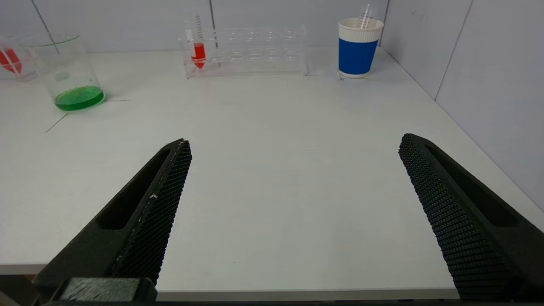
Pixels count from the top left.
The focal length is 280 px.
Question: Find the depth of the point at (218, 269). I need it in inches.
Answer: About 9.0 in

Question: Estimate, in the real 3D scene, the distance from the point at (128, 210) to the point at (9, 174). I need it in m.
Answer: About 0.364 m

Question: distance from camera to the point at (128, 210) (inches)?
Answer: About 3.5 in

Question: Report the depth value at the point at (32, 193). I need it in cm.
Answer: About 30.5 cm

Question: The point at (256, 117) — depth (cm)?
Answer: About 41.8 cm

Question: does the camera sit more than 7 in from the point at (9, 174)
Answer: Yes

